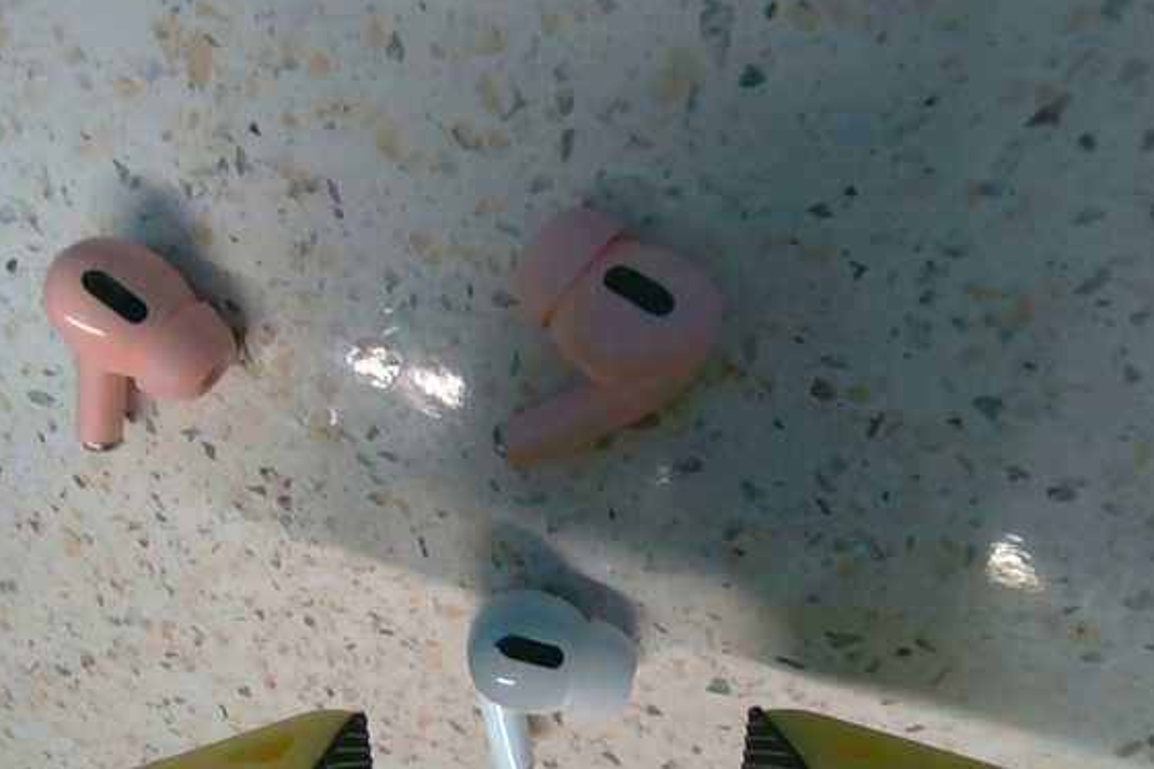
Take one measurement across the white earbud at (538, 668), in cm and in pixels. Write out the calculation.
Real span: about 1.7 cm
Endpoints: (491, 601), (567, 709)
Span in pixels = sqrt((567 - 491)^2 + (709 - 601)^2) = 132 px
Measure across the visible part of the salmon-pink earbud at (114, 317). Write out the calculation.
Real span: about 2.0 cm
Endpoints: (73, 248), (163, 398)
Span in pixels = sqrt((163 - 73)^2 + (398 - 248)^2) = 175 px
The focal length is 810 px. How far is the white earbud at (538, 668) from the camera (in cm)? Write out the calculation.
Distance = focal length * real span / span in pixels = 810 * 1.7 / 132 = 10.4 cm
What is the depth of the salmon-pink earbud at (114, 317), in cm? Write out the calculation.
Distance = focal length * real span / span in pixels = 810 * 2.0 / 175 = 9.3 cm
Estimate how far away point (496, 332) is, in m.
0.094
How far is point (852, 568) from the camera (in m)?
0.094
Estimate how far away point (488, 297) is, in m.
0.093
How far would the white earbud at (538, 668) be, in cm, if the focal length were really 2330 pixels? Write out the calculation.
Distance = focal length * real span / span in pixels = 2330 * 1.7 / 132 = 30.0 cm
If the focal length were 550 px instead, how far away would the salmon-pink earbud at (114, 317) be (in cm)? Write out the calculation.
Distance = focal length * real span / span in pixels = 550 * 2.0 / 175 = 6.3 cm
